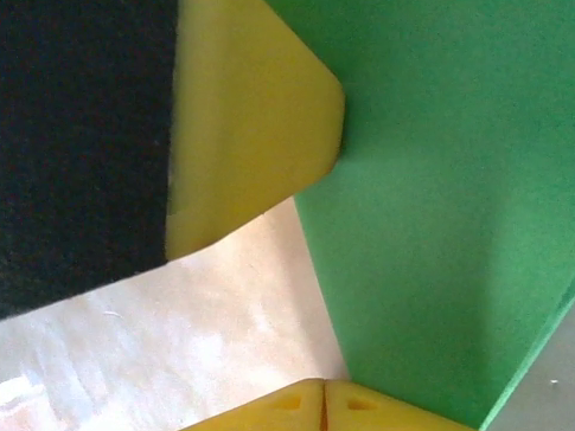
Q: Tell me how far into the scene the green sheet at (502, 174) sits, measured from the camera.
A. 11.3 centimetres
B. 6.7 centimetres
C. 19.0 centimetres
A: B
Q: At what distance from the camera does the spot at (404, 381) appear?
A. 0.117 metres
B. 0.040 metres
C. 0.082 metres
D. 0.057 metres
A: C
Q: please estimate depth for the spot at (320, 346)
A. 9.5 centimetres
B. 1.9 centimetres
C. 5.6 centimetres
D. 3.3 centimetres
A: A
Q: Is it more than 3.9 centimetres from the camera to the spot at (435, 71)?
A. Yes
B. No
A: A
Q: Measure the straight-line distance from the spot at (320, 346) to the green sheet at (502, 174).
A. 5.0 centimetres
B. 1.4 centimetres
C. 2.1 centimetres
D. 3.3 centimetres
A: A
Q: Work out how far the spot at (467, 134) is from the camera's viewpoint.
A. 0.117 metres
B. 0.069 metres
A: B
